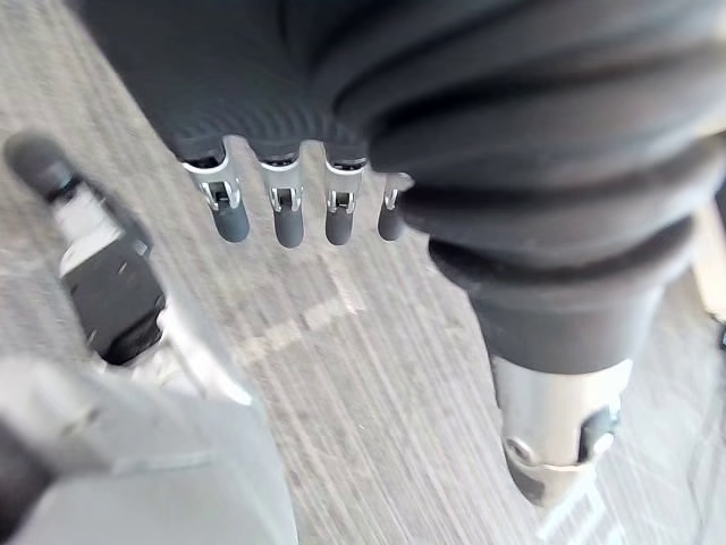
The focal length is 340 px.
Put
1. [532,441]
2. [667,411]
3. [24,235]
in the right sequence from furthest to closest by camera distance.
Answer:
[667,411], [24,235], [532,441]

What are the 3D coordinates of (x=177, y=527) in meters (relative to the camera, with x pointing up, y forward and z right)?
(-0.079, 0.111, -0.063)

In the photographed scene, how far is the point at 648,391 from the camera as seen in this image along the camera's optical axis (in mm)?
1109

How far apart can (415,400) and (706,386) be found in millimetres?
1344

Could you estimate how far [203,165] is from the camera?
0.126 meters

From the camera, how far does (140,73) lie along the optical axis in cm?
7.1

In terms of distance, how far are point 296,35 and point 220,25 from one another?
1.5 centimetres

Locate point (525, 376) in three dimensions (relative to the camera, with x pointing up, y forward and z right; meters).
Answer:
(-0.020, 0.075, 0.033)

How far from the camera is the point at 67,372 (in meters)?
0.123

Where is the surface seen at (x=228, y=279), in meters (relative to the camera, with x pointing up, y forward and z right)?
(0.004, 0.568, -0.238)

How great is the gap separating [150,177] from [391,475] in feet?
2.200

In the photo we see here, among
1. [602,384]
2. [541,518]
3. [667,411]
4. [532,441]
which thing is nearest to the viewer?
[602,384]

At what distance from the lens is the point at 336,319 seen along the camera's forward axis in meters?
0.646

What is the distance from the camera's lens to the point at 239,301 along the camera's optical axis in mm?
572

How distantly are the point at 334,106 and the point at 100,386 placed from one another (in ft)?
0.439

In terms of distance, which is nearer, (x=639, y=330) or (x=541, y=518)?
(x=639, y=330)

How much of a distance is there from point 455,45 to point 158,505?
0.477 feet

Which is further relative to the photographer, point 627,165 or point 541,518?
point 541,518

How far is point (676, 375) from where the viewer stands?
3.950ft

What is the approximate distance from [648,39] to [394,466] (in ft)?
2.425

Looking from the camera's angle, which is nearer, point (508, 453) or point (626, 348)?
point (626, 348)

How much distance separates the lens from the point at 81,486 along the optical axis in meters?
0.098

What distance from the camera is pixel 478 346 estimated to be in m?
0.798
